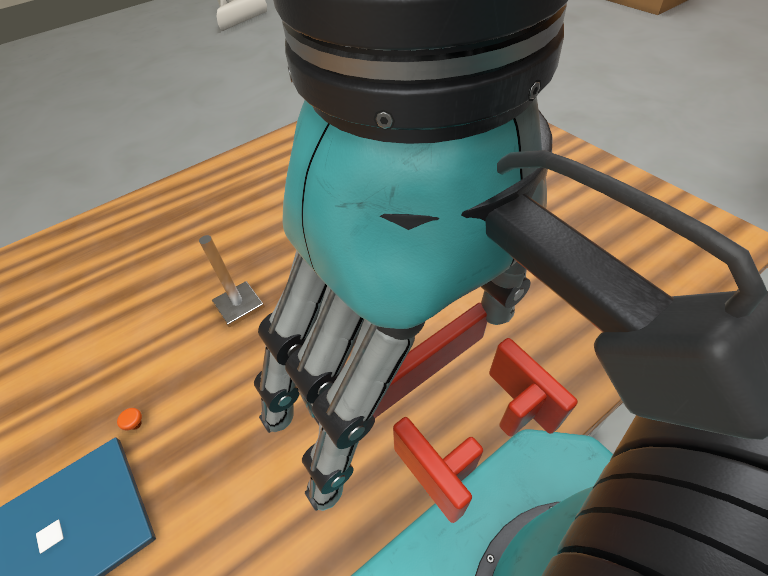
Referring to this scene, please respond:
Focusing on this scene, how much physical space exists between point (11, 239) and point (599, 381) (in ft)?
7.794

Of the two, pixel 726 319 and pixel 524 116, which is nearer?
pixel 726 319

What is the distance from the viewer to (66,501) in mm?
515

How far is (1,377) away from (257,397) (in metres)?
0.376

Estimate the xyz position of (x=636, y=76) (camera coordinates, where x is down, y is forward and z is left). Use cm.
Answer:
(-115.9, 249.9, -138.4)

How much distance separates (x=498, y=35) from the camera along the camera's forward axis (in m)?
0.075

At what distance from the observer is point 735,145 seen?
2.053 m

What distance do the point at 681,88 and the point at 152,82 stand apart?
10.020 ft

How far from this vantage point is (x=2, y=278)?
768 millimetres

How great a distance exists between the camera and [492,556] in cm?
31.9

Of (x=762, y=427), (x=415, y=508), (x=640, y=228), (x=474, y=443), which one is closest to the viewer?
(x=762, y=427)

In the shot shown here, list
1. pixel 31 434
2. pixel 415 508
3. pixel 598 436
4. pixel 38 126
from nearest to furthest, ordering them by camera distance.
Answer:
1. pixel 415 508
2. pixel 31 434
3. pixel 598 436
4. pixel 38 126

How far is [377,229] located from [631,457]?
14.3 centimetres

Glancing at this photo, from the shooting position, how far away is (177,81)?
9.322ft

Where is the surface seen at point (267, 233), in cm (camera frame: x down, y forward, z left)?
(-9.5, 79.5, 20.3)

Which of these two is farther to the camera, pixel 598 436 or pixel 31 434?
pixel 598 436

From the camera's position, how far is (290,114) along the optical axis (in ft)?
8.177

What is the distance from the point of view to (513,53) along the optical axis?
80mm

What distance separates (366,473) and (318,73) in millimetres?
505

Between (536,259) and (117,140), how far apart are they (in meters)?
2.874

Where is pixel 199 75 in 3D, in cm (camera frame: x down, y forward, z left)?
(-133.9, 287.4, 116.3)

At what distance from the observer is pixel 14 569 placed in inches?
18.67

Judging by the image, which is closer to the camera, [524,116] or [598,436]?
[524,116]
